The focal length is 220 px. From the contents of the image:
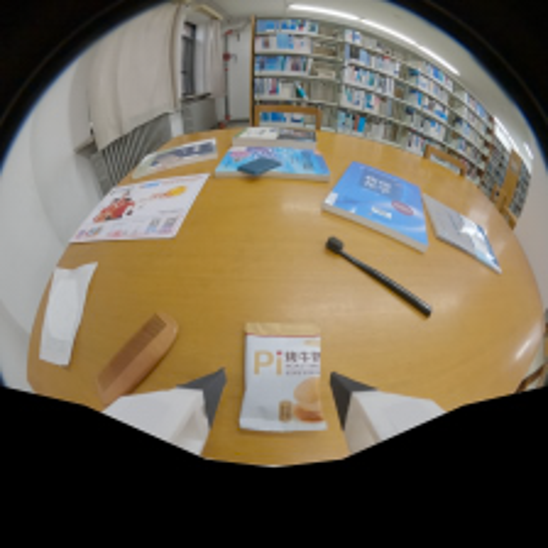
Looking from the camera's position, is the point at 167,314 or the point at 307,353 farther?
the point at 167,314

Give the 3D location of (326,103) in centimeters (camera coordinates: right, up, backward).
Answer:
(56.4, 184.9, -167.8)

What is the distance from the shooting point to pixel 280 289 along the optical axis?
0.794ft

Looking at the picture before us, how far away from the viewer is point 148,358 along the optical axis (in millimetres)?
177

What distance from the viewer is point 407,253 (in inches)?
11.40

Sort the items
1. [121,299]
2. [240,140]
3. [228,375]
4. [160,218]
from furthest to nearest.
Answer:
[240,140] > [160,218] > [121,299] > [228,375]

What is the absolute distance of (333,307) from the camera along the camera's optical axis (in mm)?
229

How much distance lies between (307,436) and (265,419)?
4.1cm

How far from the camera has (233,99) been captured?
309.3 cm

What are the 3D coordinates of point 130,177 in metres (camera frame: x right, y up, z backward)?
(-0.409, 0.281, -0.458)

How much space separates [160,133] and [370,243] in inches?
86.66

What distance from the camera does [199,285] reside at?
0.243 metres

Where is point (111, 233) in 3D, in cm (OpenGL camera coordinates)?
(-30.0, 7.7, -30.3)

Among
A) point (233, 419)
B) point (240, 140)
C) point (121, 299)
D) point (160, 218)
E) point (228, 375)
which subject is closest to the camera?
point (233, 419)

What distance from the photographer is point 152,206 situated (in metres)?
0.349

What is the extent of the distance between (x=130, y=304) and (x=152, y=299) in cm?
3.3

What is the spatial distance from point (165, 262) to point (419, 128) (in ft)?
9.505

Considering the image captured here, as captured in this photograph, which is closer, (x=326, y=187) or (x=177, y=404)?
(x=177, y=404)

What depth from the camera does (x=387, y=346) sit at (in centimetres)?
19.9

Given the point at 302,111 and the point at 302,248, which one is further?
the point at 302,111

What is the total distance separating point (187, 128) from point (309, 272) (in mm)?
2900

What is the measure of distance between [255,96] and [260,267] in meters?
2.379

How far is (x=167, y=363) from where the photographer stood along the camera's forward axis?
0.598ft
